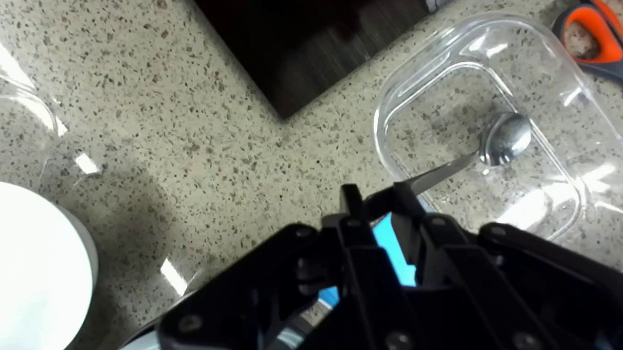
depth at the spot at <347, 15>	27.8 cm.
the spot at <468, 130> depth value	27.6 cm.
depth of the spot at <311, 264>	11.8 cm.
